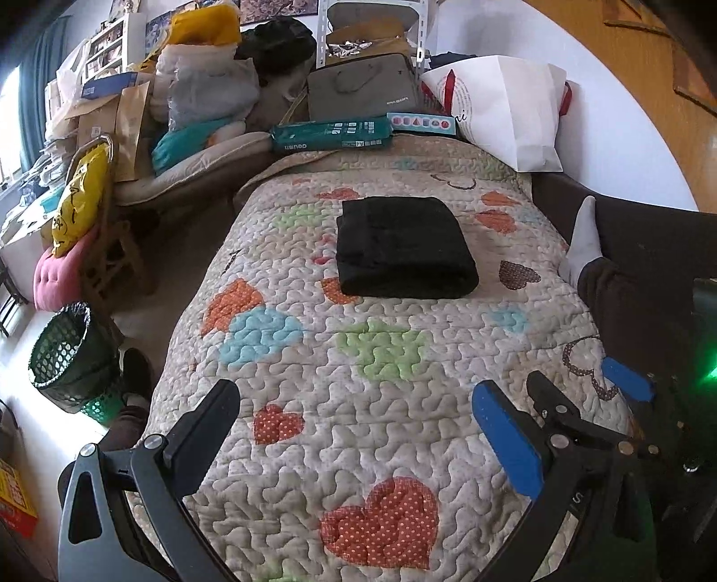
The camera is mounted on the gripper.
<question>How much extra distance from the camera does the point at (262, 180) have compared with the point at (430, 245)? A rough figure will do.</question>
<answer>28 cm.</answer>
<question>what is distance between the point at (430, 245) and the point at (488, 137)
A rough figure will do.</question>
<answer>51 cm.</answer>
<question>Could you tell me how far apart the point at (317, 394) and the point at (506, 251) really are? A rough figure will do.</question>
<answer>38 cm.</answer>
